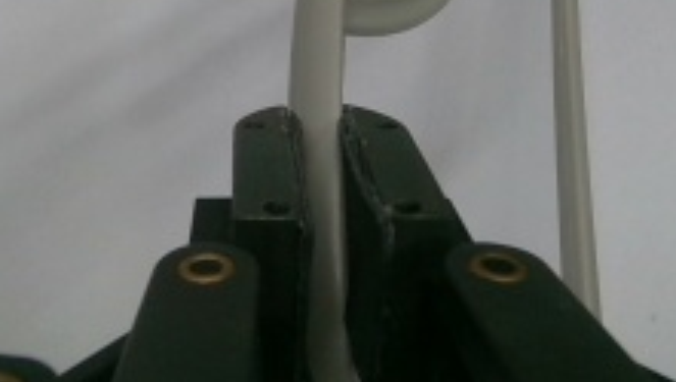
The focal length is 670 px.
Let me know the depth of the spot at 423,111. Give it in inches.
8.7
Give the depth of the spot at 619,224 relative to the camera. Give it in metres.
0.217
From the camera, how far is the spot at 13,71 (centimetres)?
20.1
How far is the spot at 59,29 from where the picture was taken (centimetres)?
21.0
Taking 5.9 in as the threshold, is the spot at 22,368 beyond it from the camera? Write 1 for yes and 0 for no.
0
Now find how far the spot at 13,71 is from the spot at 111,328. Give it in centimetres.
9.1
